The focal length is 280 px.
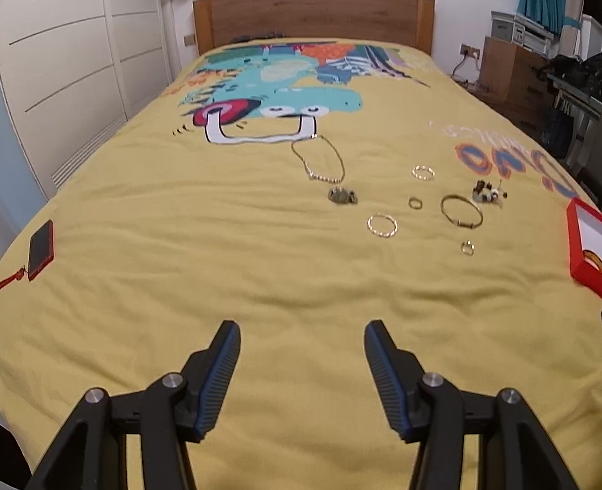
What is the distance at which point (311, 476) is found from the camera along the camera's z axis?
16.1 centimetres

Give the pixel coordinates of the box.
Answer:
(573, 237)

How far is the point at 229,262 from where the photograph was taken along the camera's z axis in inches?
12.34

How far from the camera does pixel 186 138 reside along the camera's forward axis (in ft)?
1.866

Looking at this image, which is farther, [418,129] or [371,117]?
[371,117]

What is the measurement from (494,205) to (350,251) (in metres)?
0.265

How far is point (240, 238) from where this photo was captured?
0.337 m

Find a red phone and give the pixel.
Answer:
(41,249)

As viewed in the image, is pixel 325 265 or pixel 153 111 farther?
pixel 153 111

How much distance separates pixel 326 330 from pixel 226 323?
16.0 centimetres

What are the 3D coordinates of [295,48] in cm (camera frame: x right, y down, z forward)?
(-2.8, -102.9, 120.1)

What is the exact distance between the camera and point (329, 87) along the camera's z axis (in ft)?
2.566

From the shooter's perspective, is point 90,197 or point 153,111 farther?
point 153,111

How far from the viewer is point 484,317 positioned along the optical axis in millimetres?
242

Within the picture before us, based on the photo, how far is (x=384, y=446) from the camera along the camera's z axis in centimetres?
17.2

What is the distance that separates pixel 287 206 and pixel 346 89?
60.8 cm

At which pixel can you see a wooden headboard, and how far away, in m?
(314,14), 1.304 m

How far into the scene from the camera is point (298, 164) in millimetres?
443

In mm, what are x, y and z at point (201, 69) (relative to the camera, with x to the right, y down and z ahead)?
(-515, -911, 1173)

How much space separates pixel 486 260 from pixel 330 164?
0.909ft
